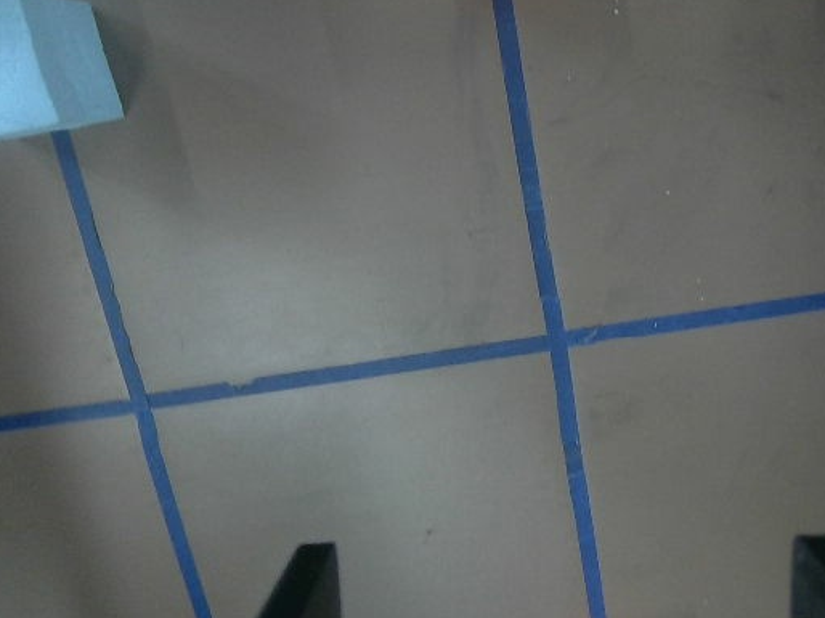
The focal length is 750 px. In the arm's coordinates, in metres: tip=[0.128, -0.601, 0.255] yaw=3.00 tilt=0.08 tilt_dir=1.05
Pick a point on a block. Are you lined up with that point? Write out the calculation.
Block: at (50, 82)
Going straight down, the gripper lands at: (542, 305)
Error right in the picture: about -0.222 m
Error up in the picture: about 0.119 m
Picture right, in the arm's axes = (cos(yaw), sin(yaw)) = (cos(3.00), sin(3.00)) = (-0.990, 0.141)
Picture up, in the arm's axes = (-sin(yaw), cos(yaw)) = (-0.141, -0.990)
Move = error right * picture right + error up * picture up = -0.222 * (-0.990, 0.141) + 0.119 * (-0.141, -0.990) = (0.203, -0.149) m
Goal = tip + move = (0.128, -0.601) + (0.203, -0.149) = (0.331, -0.750) m
Length of the move = sqrt(0.203^2 + (-0.149)^2) = 0.252 m
Lined up (within 0.02 m)? 0.252 >= 0.02, so no
